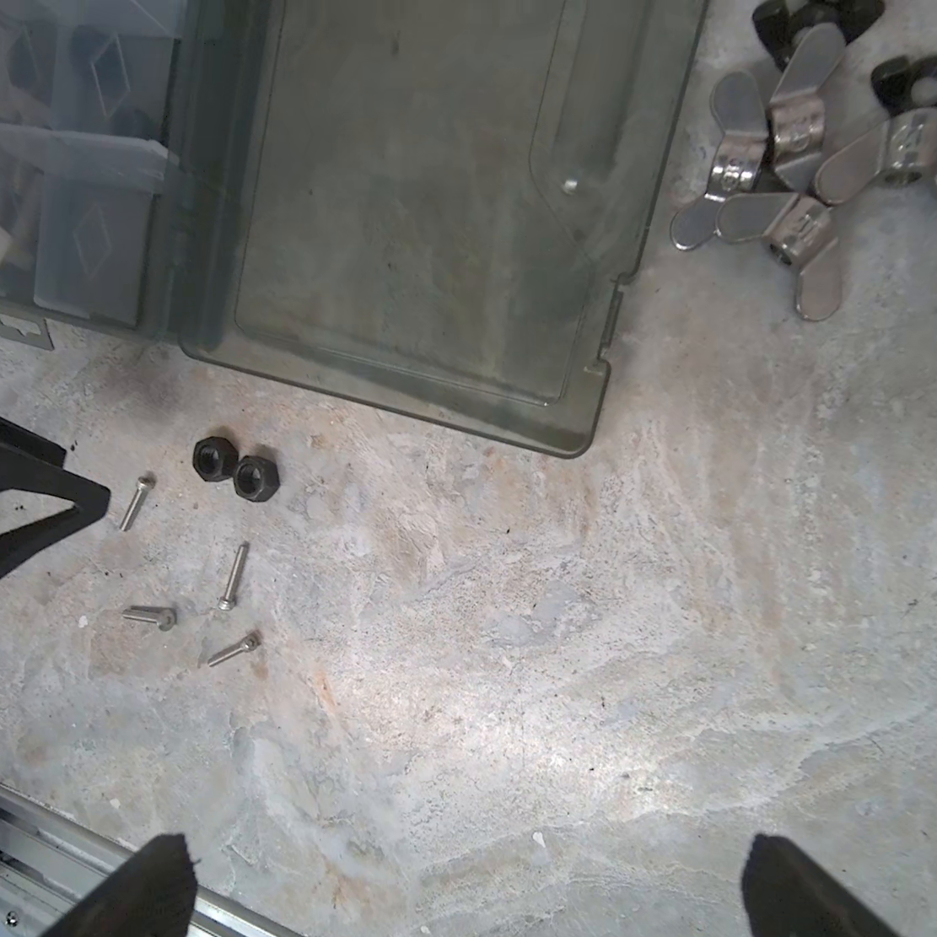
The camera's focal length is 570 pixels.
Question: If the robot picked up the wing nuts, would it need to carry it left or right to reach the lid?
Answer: Left

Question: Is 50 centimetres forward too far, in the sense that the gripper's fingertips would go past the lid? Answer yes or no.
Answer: Yes

